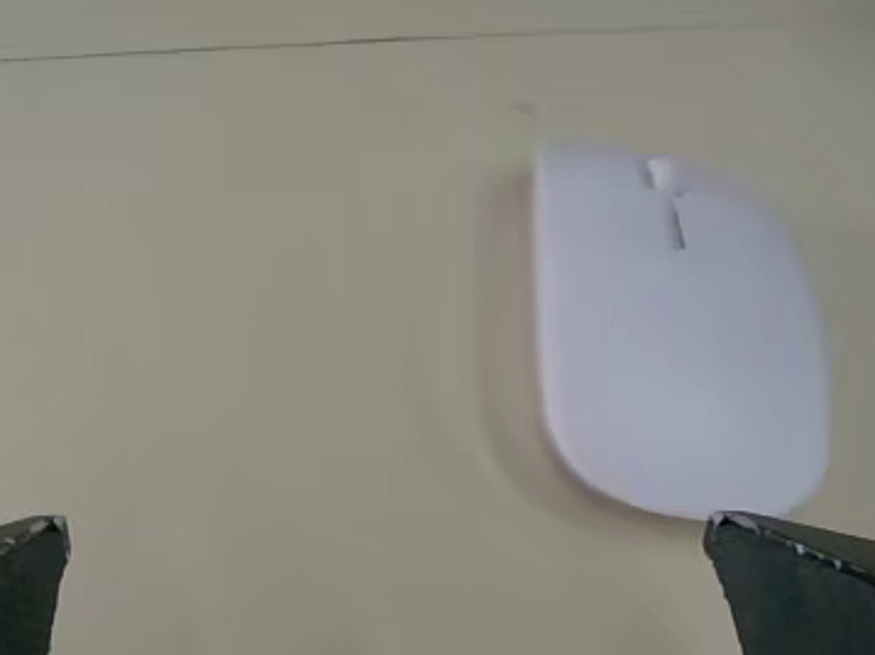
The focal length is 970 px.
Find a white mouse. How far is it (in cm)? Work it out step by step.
Position in the image: (678, 326)
Endpoints: (538, 331), (822, 331)
Span in the image = 822 - 538 = 284 px
Physical span ~ 6.3 cm
Depth = focal length * physical span / span in the image = 970 * 6.3 / 284 = 21.5 cm
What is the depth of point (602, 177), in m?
0.245
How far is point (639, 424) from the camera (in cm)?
19.6
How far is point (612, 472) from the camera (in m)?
0.187
